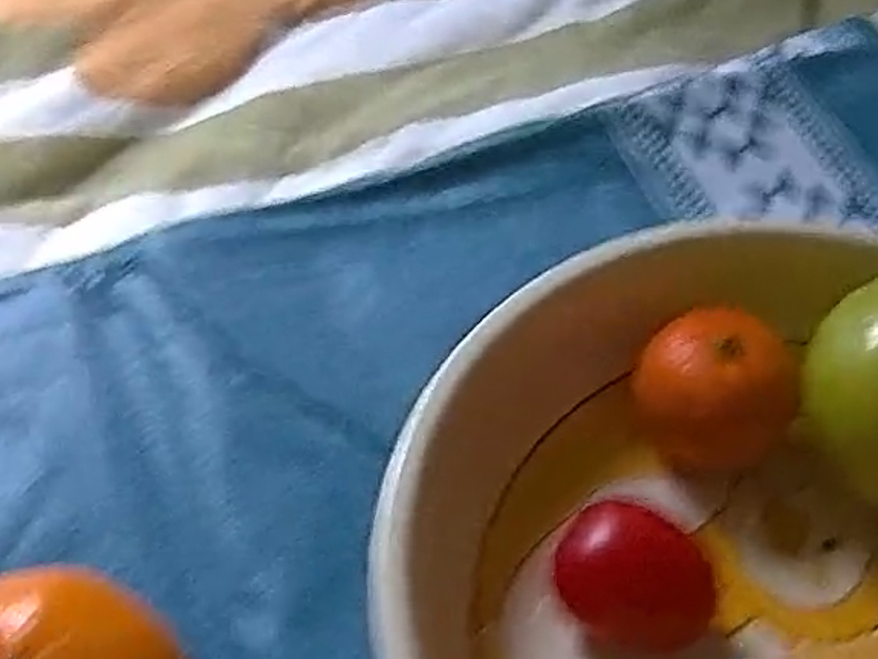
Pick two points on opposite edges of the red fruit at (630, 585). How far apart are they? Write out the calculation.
Actual span ≈ 2.7 cm
Opposite edges: (604, 640), (665, 517)
Span in pixels = √((665 - 604)² + (640 - 517)²) = 137 px
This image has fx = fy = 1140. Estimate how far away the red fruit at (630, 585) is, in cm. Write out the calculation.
Depth = focal length × actual span / span in pixels = 1140 × 2.7 / 137 = 22.5 cm
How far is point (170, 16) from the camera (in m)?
0.720
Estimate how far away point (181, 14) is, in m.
0.720
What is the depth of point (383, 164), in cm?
63.7
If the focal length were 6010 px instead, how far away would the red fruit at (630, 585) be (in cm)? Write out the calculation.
Depth = focal length × actual span / span in pixels = 6010 × 2.7 / 137 = 118.4 cm
